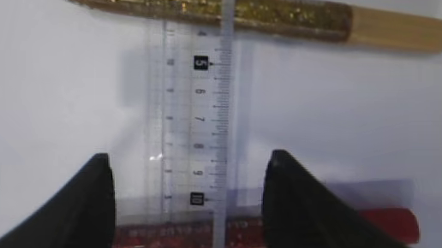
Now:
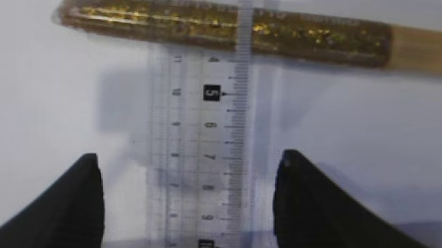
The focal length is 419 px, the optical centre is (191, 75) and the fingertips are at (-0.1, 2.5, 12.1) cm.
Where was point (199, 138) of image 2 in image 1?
[190, 102]
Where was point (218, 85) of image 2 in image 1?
[206, 56]
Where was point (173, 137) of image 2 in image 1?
[168, 102]
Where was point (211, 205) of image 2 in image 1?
[201, 162]
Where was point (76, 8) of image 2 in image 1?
out of view
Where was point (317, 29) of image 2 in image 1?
[289, 8]
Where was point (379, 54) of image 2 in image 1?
[341, 30]
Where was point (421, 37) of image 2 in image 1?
[376, 16]
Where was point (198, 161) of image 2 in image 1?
[189, 123]
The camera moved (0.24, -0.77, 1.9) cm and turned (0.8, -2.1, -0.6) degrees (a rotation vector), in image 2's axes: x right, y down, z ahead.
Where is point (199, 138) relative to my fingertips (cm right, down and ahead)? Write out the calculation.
Same point in image 1: (190, 102)
Lens distortion: small
Corrected for the turn = (190, 102) rotated by (-0.8, 2.1, 0.6) degrees = (205, 108)
Disparity in y = 108 - 138 = -30 px
Pixels from centre = 108 - 75 = 33 px
Depth = (focal length × move down - pixels from centre × move ahead) / disparity = (419 × (-0.77) - 33 × 1.9) / (-30) = (-322.63 - 62.7) / (-30) = -385.33 / (-30) = 12.8 cm
Right of the camera = (x - centre x) × depth / focal length = (199 - 191) × 12.8 / 419 = 0.2 cm
Down from the camera = (y - centre y) × depth / focal length = (138 - 75) × 12.8 / 419 = 1.9 cm
Offset = (right, down, depth) - fingertips = (0.2, 1.9, 12.8) - (-0.1, 2.5, 12.1) = (0.3, -0.6, 0.7) cm
If I closed now, would that point be between the fingertips? maybe
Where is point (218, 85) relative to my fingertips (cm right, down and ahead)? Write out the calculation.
Same point in image 1: (206, 56)
Lens distortion: small
Corrected for the turn = (206, 56) rotated by (-0.8, 2.1, 0.6) degrees = (222, 62)
Disparity in y = 62 - 85 = -23 px
Pixels from centre = 62 - 75 = -13 px
Depth = (focal length × move down - pixels from centre × move ahead) / disparity = (419 × (-0.77) - (-13) × 1.9) / (-23) = (-322.63 - (-24.7)) / (-23) = -297.93 / (-23) = 13.0 cm
Right of the camera = (x - centre x) × depth / focal length = (218 - 191) × 13.0 / 419 = 0.8 cm
Down from the camera = (y - centre y) × depth / focal length = (85 - 75) × 13.0 / 419 = 0.3 cm
Offset = (right, down, depth) - fingertips = (0.8, 0.3, 13.0) - (-0.1, 2.5, 12.1) = (0.9, -2.2, 0.9) cm
If I closed now, would that point be between the fingertips? no
